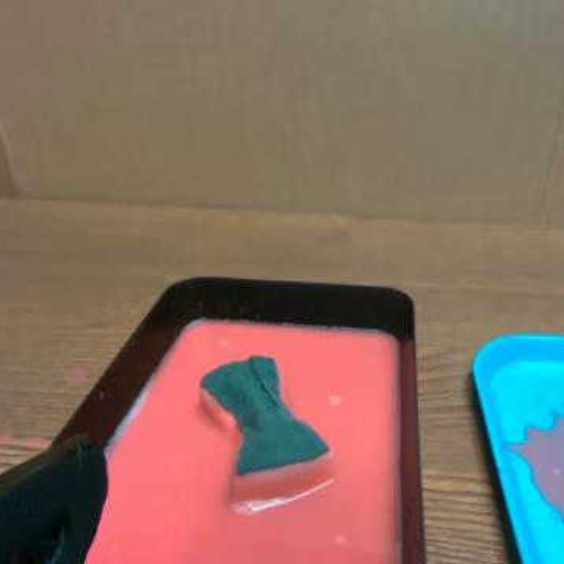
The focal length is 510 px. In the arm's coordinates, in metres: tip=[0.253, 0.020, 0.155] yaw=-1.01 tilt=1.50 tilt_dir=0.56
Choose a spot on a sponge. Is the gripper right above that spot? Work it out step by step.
Sponge: pixel (284, 456)
Where the gripper would land: below the picture
Gap right in the picture ≈ -0.032 m
Gap up in the picture ≈ 0.119 m
Picture right, in the arm's axes = (cos(yaw), sin(yaw)) = (cos(-1.01), sin(-1.01)) = (0.532, -0.847)
Picture up, in the arm's axes = (-sin(yaw), cos(yaw)) = (0.847, 0.532)
Move = gap right × picture right + gap up × picture up = -0.032 × (0.532, -0.847) + 0.119 × (0.847, 0.532) = (0.084, 0.090) m
Goal = tip + move = (0.253, 0.020) + (0.084, 0.090) = (0.337, 0.110) m
Distance to move = √(0.084² + 0.090²) = 0.123 m
Lined up (within 0.02 m)? 0.123 ≥ 0.02, so no
